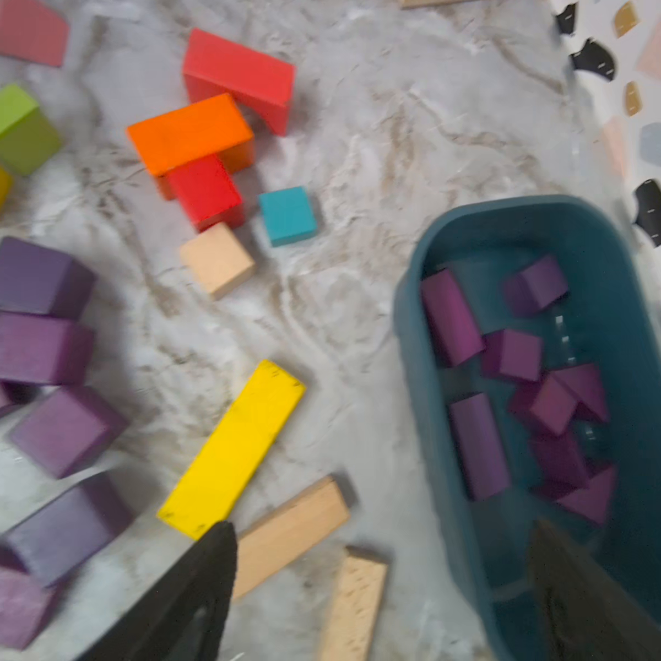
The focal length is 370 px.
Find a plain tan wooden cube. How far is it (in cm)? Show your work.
Pixel: (217, 258)
Edges: (194, 276), (240, 243)
Span in the image = sqrt((240 - 194)^2 + (276 - 243)^2) = 57 px
Real span ≈ 3.0 cm
Distance from the camera = focal length * real span / span in the image = 370 * 3.0 / 57 = 19.5 cm
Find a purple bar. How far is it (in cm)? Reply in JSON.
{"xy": [481, 453], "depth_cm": 24.0}
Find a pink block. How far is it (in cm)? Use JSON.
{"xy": [22, 28], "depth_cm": 20.1}
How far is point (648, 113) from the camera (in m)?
0.33
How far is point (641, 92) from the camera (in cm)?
33.3
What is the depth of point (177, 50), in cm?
23.8
